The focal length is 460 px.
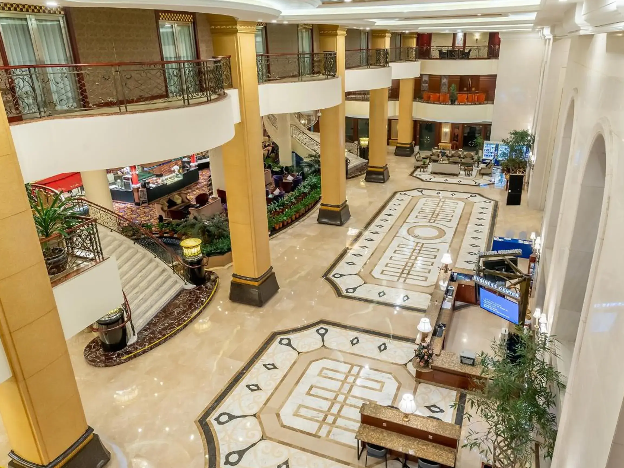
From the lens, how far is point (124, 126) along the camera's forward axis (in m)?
5.84

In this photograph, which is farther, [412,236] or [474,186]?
[474,186]

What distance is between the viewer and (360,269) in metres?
11.1

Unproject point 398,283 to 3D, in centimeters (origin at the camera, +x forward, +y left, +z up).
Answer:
(1047, -191, -110)

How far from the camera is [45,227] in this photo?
5.34 m

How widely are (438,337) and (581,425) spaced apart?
4460 mm

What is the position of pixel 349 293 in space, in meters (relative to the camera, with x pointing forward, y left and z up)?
(10.04, -0.79, -1.28)

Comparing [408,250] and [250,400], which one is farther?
[408,250]

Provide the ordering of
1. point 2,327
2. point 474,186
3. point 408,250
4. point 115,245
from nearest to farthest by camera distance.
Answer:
point 2,327, point 115,245, point 408,250, point 474,186

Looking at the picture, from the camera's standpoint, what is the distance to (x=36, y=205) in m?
5.68

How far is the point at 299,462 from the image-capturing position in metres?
6.17

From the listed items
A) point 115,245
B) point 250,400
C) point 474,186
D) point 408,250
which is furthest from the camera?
point 474,186

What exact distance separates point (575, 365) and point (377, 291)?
5.92 meters

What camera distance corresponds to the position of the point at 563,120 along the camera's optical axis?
8350 mm

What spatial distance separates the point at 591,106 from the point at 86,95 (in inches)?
295

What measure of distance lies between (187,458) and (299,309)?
3.89 meters

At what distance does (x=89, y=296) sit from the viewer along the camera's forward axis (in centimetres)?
543

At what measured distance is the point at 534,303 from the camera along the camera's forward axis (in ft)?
29.4

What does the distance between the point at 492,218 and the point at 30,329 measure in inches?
495

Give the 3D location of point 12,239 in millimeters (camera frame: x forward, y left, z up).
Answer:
(4530, 3029, -51)

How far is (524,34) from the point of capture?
17945 mm

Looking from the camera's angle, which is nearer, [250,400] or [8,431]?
[8,431]

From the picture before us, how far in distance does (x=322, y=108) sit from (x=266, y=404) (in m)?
6.87
